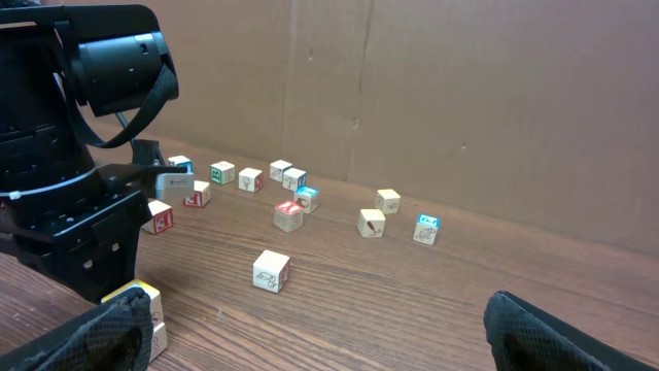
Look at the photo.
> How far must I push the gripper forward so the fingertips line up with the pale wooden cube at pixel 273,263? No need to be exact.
0.22 m.
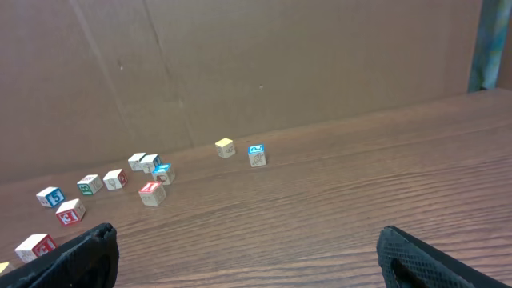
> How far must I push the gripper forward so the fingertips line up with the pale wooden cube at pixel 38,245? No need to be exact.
0.21 m.
